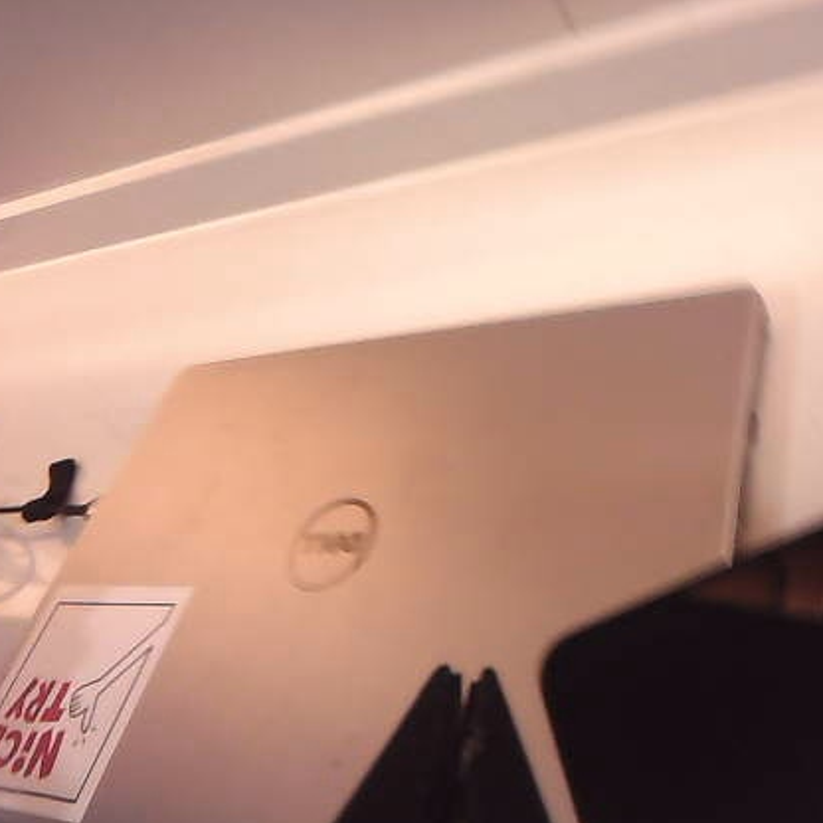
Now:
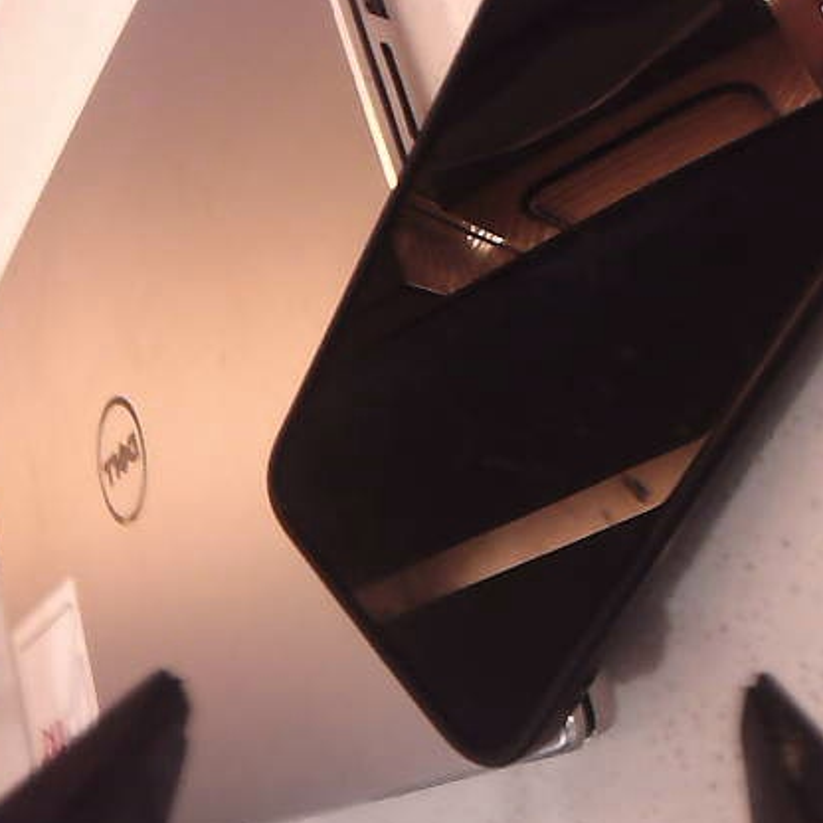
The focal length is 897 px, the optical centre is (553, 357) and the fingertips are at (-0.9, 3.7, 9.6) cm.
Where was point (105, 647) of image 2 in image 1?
[192, 659]
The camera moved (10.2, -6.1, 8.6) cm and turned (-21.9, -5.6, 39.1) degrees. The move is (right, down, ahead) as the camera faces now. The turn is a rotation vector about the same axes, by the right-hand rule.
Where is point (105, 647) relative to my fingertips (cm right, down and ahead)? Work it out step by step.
Match in image 1: (192, 659)
Lens distortion: small
Without the rotation = (192, 659) rotated by (21.9, 5.6, -39.1) degrees = (445, 440)
Shift in x = 445 - 105 = 340 px
Pixels from centre = 445 - 553 = -108 px
Depth = (focal length * move right - pixels from centre * move ahead) / shift = (897 * 10.2 - (-108) * 8.6) / 340 = (9149.4 - (-928.8)) / 340 = 10078.2 / 340 = 29.6 cm
Right of the camera = (x - centre x) * depth / focal length = (105 - 553) * 29.6 / 897 = -14.8 cm
Down from the camera = (y - centre y) * depth / focal length = (647 - 357) * 29.6 / 897 = 9.6 cm
Offset = (right, down, depth) - fingertips = (-14.8, 9.6, 29.6) - (-0.9, 3.7, 9.6) = (-13.9, 5.9, 20.0) cm
Would closing now pinch that exact spot? no
